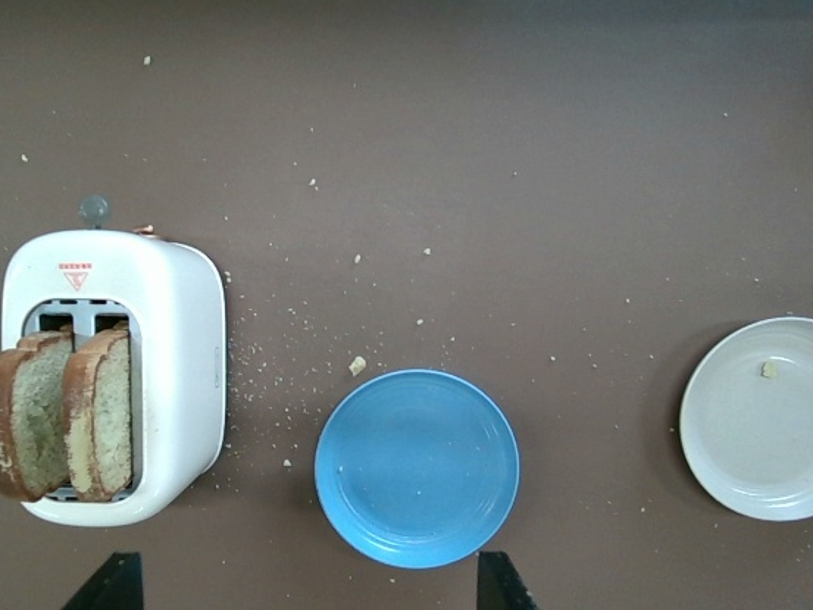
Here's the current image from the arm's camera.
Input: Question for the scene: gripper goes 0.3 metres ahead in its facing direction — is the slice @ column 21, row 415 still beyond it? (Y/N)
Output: N
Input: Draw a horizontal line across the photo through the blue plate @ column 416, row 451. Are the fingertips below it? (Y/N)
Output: Y
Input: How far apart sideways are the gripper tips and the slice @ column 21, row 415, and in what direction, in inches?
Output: 7.6 inches to the left
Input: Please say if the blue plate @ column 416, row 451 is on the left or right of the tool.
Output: Right
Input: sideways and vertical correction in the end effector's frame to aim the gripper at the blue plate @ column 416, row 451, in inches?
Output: 3.1 inches to the right, 3.0 inches down
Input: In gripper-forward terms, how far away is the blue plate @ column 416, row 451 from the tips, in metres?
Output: Approximately 0.397 metres
